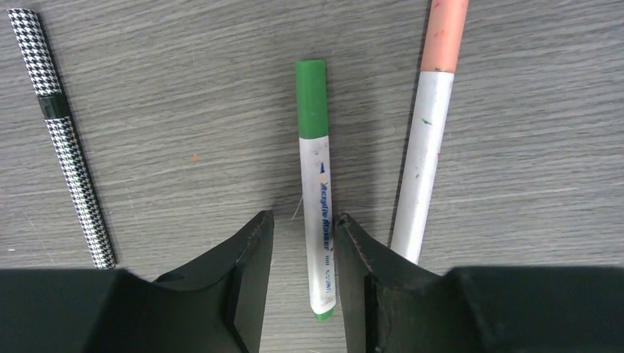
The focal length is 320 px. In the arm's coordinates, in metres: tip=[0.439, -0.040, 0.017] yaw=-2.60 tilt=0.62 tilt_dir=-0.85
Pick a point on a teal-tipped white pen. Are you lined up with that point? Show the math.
Teal-tipped white pen: pixel (310, 68)
Going straight down, the gripper lands at: (301, 218)
Error right in the image ≈ 0.005 m
Error up in the image ≈ 0.066 m
Image right, in the arm's axes = (cos(yaw), sin(yaw)) = (cos(-2.60), sin(-2.60)) = (-0.857, -0.516)
Image up, in the arm's axes = (-sin(yaw), cos(yaw)) = (0.516, -0.857)
Move = error right × image right + error up × image up = 0.005 × (-0.857, -0.516) + 0.066 × (0.516, -0.857) = (0.030, -0.059) m
Goal = tip + move = (0.439, -0.040) + (0.030, -0.059) = (0.469, -0.099) m
Length of the move = √(0.030² + (-0.059)²) = 0.066 m
Lined up (within 0.02 m)? 0.066 ≥ 0.02, so no
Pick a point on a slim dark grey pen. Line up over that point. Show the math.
Slim dark grey pen: pixel (24, 20)
Going straight down, the gripper lands at: (301, 218)
Error right in the image ≈ -0.117 m
Error up in the image ≈ 0.087 m
Image right, in the arm's axes = (cos(yaw), sin(yaw)) = (cos(-2.60), sin(-2.60)) = (-0.857, -0.516)
Image up, in the arm's axes = (-sin(yaw), cos(yaw)) = (0.516, -0.857)
Move = error right × image right + error up × image up = -0.117 × (-0.857, -0.516) + 0.087 × (0.516, -0.857) = (0.145, -0.014) m
Goal = tip + move = (0.439, -0.040) + (0.145, -0.014) = (0.584, -0.054) m
Length of the move = √(0.145² + (-0.014)²) = 0.146 m
Lined up to begin with (within 0.02 m)? 0.146 ≥ 0.02, so no
